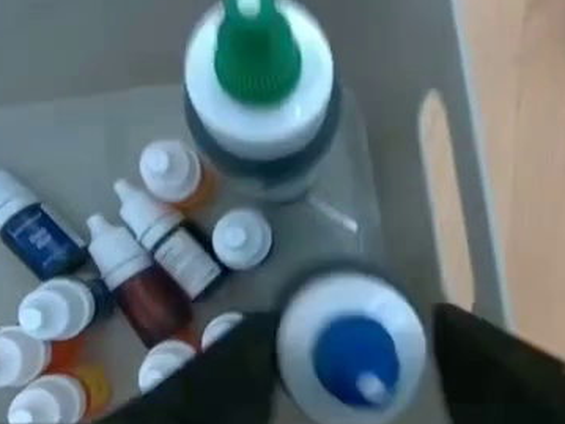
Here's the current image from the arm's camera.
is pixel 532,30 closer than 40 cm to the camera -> Yes
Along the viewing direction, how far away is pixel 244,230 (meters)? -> Roughly 0.161 m
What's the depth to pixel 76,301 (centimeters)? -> Roughly 16.4 cm
